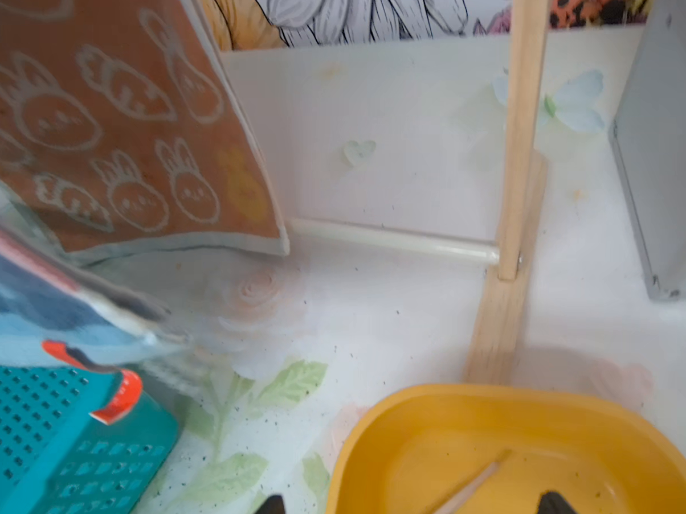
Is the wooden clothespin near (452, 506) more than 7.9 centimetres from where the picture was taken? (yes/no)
yes
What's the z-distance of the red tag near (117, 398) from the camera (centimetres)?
20.1 centimetres
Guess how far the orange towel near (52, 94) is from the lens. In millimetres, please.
310 millimetres
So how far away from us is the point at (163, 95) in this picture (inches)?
12.2 inches
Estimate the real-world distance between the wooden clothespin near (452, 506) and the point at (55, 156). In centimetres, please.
37.0 centimetres
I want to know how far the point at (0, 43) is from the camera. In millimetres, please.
288 millimetres
